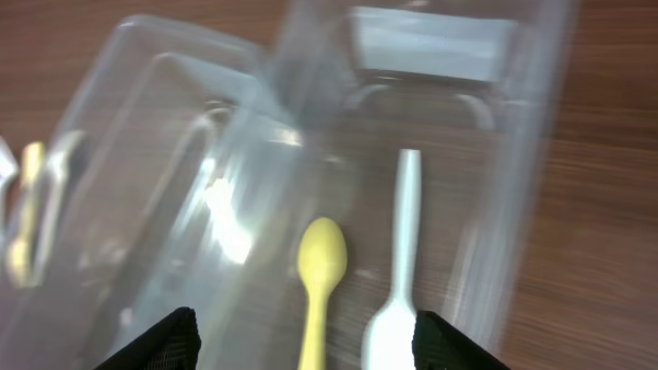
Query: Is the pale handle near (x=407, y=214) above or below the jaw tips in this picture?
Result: above
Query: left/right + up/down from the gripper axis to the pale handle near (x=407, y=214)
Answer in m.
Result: 0.068 right; 0.040 down
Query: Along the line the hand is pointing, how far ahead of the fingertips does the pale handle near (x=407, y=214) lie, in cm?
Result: 14.2
